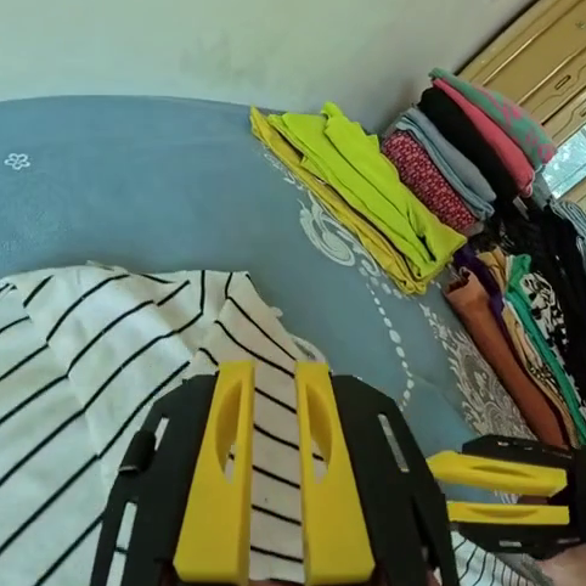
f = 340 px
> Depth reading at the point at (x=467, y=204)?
1330 mm
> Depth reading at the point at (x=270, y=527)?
271 mm
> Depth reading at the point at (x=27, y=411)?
210 mm
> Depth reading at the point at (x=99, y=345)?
276 mm
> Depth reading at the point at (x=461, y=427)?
573 mm
